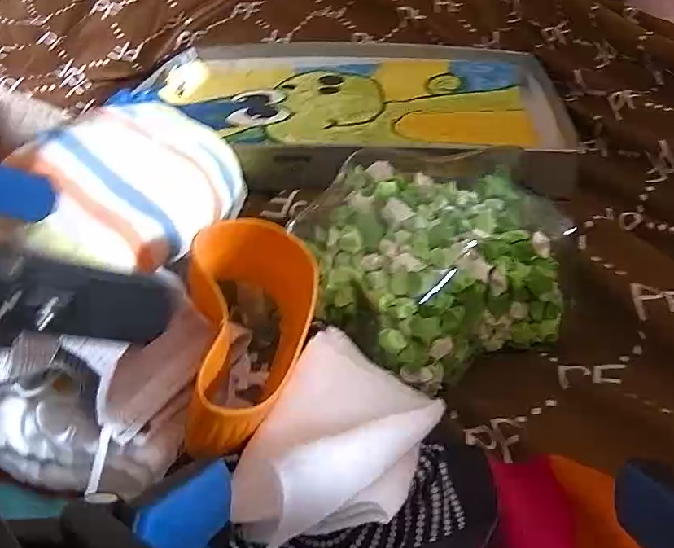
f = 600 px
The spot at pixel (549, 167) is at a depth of 36.1 centimeters.
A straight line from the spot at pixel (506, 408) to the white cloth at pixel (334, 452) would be 10.2 centimeters long.
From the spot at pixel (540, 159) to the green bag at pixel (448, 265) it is 13.1 centimeters.
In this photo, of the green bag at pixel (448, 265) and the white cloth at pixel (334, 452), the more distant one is the green bag.
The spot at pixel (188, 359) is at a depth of 23.8 centimeters.
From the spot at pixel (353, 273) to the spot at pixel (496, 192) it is 9.3 centimeters.
